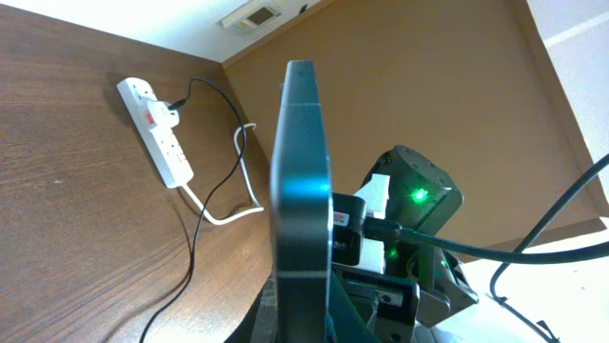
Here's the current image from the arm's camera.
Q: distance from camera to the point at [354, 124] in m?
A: 0.899 m
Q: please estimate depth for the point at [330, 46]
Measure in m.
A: 0.879 m
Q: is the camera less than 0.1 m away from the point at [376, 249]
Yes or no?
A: No
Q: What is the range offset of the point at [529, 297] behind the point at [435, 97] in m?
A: 1.686 m
